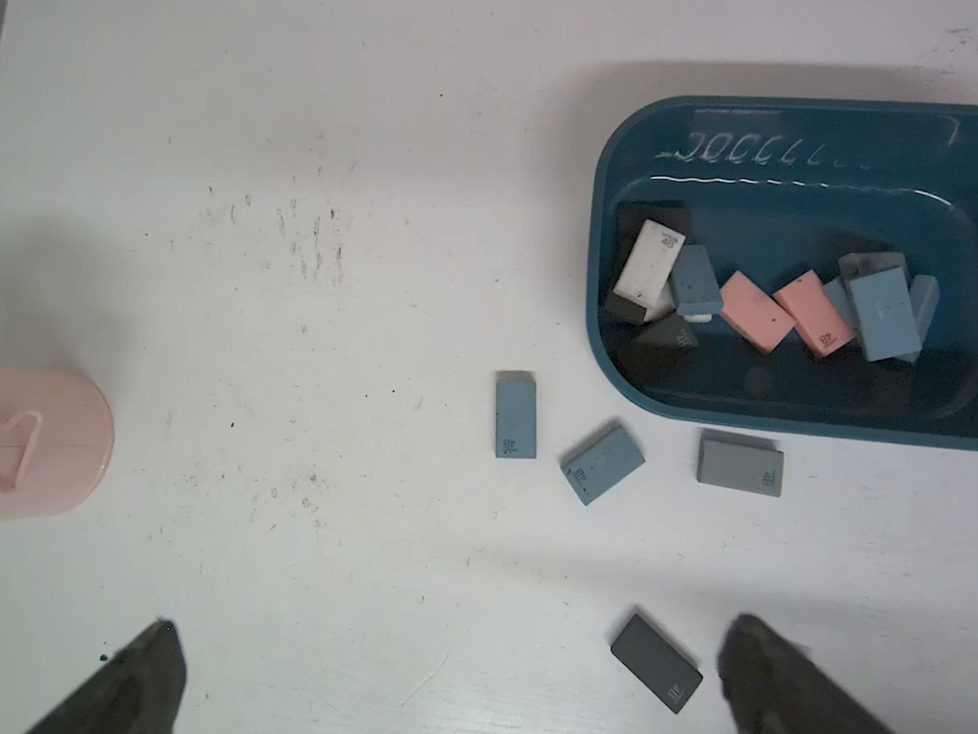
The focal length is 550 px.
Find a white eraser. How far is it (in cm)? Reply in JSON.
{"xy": [645, 276], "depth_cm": 31.7}
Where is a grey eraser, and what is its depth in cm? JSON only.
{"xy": [515, 388], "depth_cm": 33.9}
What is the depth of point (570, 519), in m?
0.332
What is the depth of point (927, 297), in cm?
30.5
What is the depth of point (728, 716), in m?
0.306
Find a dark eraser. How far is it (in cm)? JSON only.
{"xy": [639, 644], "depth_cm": 31.0}
